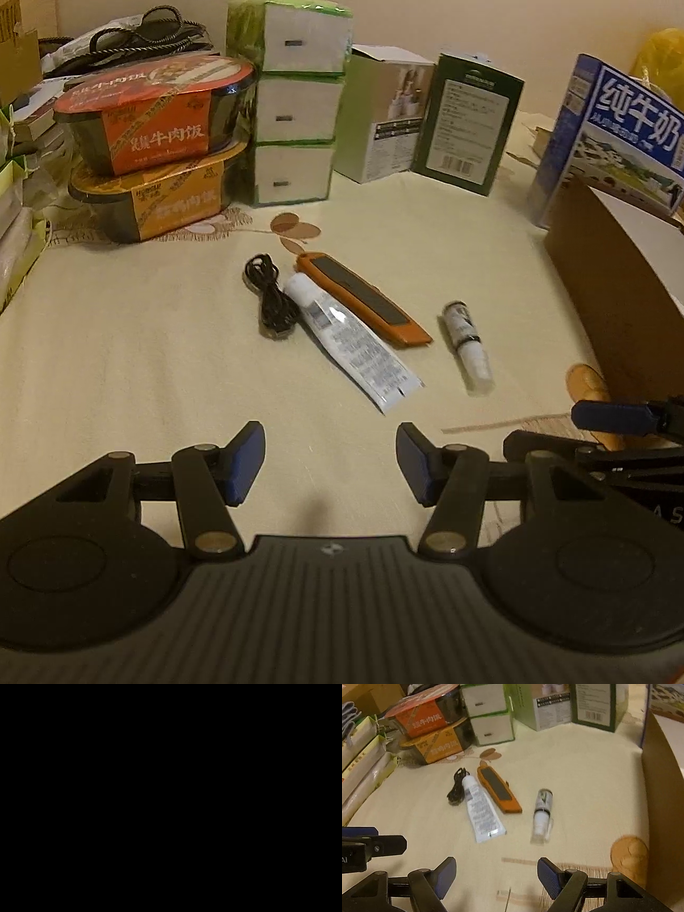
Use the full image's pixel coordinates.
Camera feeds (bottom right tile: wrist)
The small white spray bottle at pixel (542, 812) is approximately 2.5 cm in width.
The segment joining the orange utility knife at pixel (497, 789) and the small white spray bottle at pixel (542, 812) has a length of 9.3 cm.
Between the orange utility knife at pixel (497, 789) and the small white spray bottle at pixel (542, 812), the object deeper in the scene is the orange utility knife.
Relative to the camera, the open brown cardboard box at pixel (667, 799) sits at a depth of 17.1 cm.
